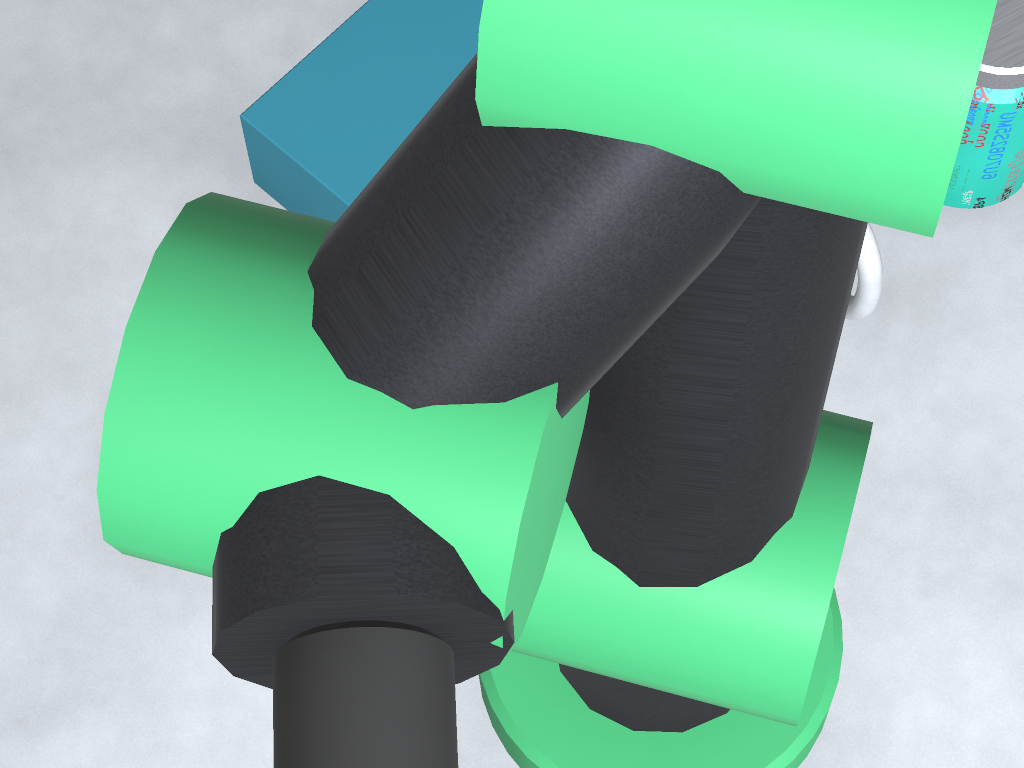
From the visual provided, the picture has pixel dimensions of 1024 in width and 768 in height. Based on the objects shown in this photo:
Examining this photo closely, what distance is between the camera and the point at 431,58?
1.072 meters

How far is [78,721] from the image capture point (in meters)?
1.012

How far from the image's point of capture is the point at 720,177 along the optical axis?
63.8cm

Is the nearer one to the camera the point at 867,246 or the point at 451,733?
the point at 451,733

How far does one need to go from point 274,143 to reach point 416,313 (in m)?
0.401

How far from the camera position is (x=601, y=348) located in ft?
2.229

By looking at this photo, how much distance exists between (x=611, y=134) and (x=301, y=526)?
0.140 metres

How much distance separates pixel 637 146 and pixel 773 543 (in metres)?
0.240

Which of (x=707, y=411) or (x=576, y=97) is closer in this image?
(x=576, y=97)

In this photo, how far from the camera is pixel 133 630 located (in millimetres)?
1028

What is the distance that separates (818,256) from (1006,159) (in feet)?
1.299

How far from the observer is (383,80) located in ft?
3.503

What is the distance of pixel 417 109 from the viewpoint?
106.1 cm

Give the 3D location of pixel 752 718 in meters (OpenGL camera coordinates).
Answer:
(0.092, -0.129, -0.972)

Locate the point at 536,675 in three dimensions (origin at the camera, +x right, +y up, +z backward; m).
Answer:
(0.009, -0.113, -0.981)

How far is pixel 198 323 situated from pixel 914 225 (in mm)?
197

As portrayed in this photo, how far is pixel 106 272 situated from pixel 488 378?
456mm

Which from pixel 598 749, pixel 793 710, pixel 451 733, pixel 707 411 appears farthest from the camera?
pixel 598 749

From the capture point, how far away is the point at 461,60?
3.515ft

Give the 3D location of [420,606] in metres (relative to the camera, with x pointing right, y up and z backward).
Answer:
(-0.025, -0.060, -0.681)

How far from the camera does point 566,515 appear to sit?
0.845 m

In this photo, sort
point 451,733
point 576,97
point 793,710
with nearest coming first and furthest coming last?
point 576,97
point 451,733
point 793,710

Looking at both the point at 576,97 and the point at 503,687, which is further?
the point at 503,687
